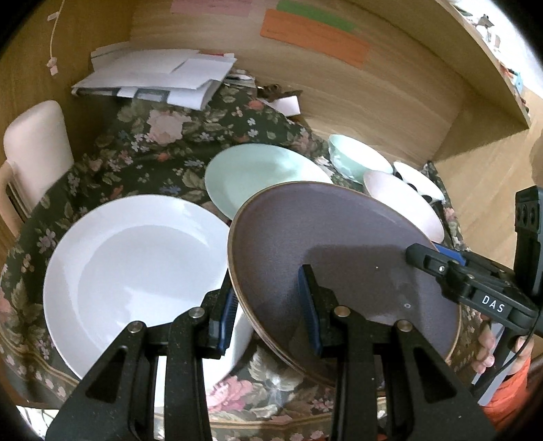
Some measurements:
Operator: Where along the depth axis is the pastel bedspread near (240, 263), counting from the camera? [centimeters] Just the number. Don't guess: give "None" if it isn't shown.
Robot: None
Operator: Give me the range from the camera to the spot at pixel (290, 270). [centimeters] Just the number.
Robot: 12.9
Operator: At which pixel can you see a white plate, and how far away, in centimeters? Don't guess: give "None" if it isn't shown.
Robot: (132, 257), 16.5 cm
